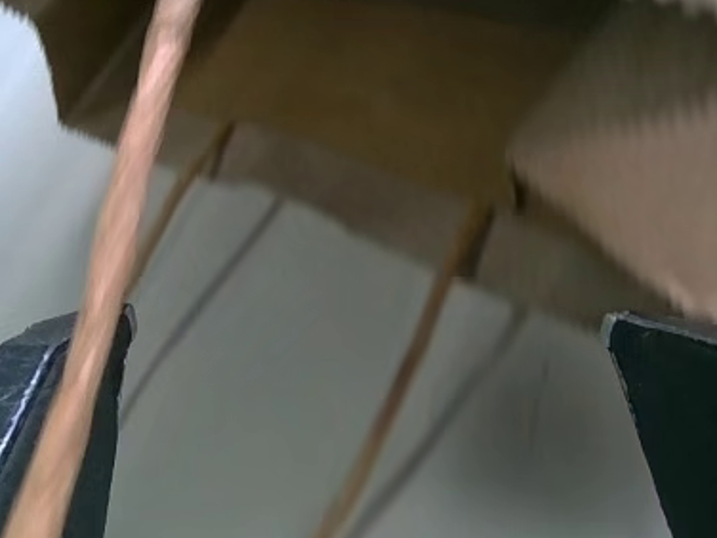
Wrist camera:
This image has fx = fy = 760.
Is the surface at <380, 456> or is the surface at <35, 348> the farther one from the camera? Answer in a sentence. For the surface at <380, 456> versus the surface at <35, 348>, the deeper object is the surface at <380, 456>.
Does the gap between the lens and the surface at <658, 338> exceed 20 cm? no
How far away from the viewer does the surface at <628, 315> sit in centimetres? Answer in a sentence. The surface at <628, 315> has a depth from the camera of 9.8 cm.
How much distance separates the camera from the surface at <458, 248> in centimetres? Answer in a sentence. The range from the camera to the surface at <458, 248> is 15.7 cm.
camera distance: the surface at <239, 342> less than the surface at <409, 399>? no
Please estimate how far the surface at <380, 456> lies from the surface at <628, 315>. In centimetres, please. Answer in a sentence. The distance separating the surface at <380, 456> and the surface at <628, 315> is roughly 6.6 cm.
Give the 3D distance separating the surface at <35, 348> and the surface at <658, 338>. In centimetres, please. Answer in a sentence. The surface at <658, 338> lies at a distance from the surface at <35, 348> of about 7.1 cm.
